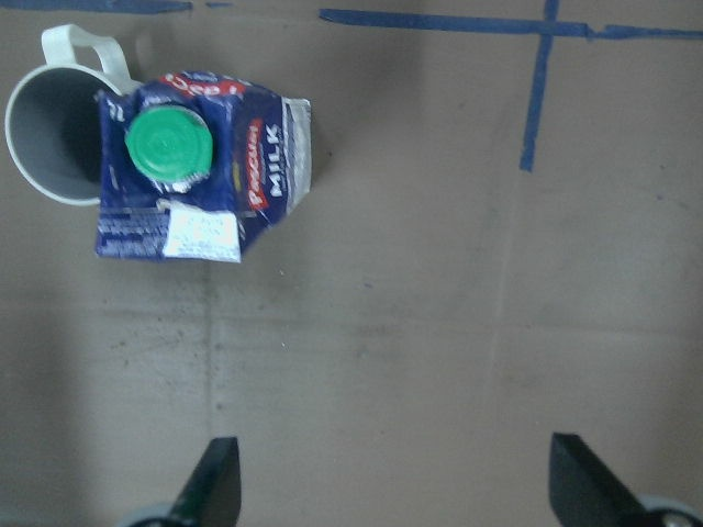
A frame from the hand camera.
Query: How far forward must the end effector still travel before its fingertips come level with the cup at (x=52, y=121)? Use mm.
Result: Still 189 mm.
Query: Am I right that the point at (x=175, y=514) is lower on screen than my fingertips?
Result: Yes.
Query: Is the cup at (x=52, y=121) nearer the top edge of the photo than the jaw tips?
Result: Yes.
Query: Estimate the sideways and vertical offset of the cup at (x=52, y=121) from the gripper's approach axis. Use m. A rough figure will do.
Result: It's 0.21 m left and 0.13 m up.
